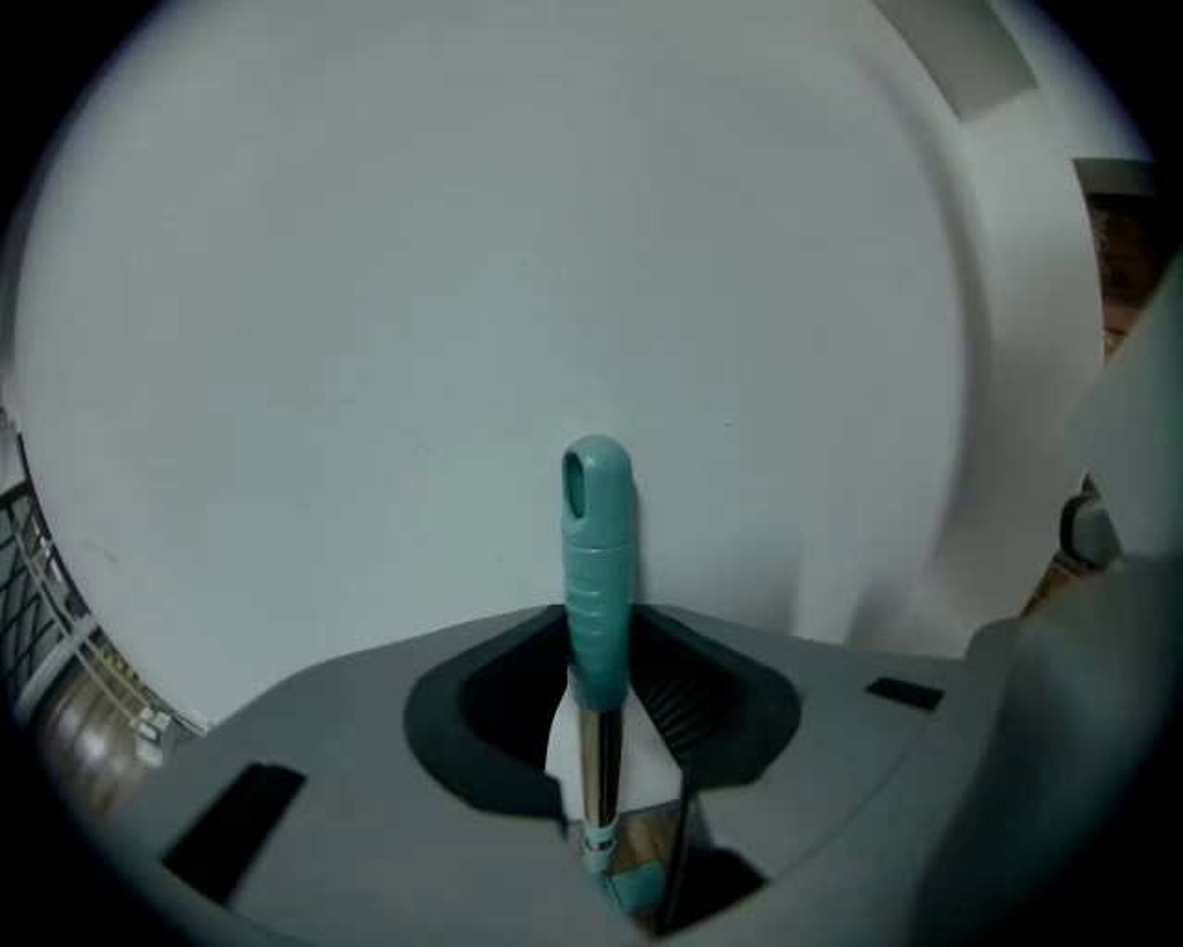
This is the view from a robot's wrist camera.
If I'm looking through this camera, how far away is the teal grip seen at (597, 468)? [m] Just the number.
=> 0.082
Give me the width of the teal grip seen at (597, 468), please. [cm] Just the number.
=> 2.2
